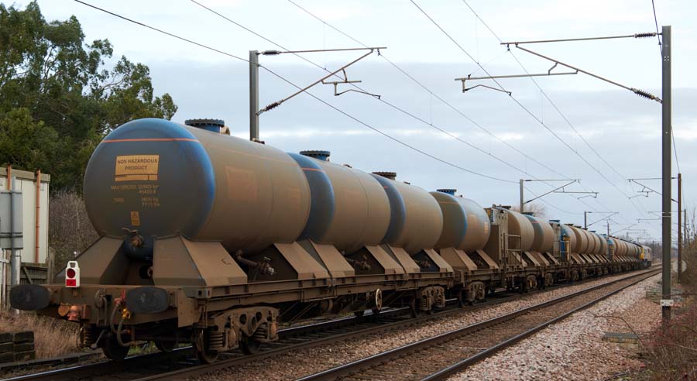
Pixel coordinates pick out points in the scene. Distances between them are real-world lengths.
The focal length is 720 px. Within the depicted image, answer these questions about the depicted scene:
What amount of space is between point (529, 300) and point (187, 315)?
18662 mm

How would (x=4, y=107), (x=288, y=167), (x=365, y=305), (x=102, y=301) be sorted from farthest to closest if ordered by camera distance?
(x=4, y=107) > (x=365, y=305) > (x=288, y=167) > (x=102, y=301)

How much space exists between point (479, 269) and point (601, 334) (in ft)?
24.5

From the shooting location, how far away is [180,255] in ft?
32.9

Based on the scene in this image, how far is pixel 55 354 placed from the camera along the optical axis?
12039 mm

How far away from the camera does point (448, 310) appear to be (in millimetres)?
21500

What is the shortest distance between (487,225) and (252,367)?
15.0 meters

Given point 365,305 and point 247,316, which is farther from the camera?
point 365,305

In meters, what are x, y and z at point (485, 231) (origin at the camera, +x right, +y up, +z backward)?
(4.59, -1.36, -24.20)

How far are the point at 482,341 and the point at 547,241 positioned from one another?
20947 mm

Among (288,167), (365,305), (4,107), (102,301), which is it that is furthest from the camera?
(4,107)

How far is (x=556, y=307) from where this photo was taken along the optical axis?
22672 mm

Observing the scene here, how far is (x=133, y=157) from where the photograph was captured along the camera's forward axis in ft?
34.2

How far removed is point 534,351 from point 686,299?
13.4 metres

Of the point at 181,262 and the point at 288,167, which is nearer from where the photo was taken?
the point at 181,262

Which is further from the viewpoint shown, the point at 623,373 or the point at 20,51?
the point at 20,51

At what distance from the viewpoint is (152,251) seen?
34.2 ft

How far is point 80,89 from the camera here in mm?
43062

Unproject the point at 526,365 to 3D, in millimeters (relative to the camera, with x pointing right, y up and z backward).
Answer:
(2803, -2766, -11422)

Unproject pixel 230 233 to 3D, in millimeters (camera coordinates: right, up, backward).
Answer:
(-1777, -647, -10898)

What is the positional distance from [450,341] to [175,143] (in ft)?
23.2

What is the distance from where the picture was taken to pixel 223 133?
11773 millimetres

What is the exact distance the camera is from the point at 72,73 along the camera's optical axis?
4325 cm
